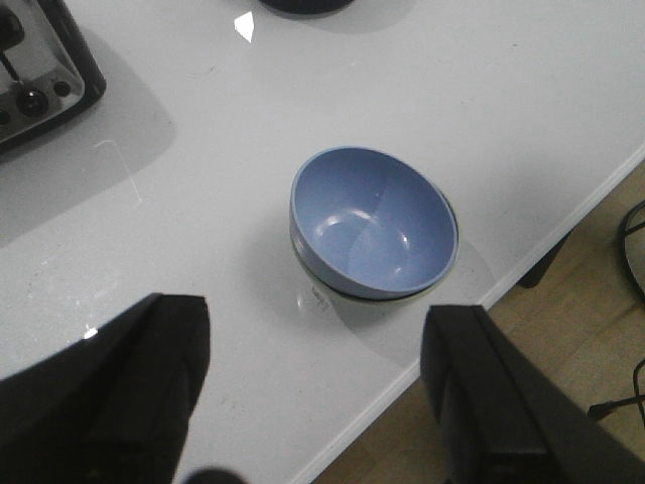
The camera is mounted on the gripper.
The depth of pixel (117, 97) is 55 cm.
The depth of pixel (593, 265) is 133 cm.
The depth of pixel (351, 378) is 38 cm.
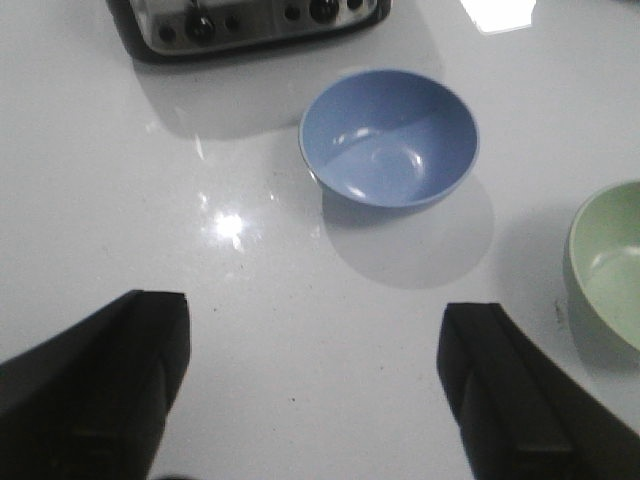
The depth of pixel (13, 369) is 8 cm.
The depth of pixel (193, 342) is 35 cm.
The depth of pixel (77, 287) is 37 cm.
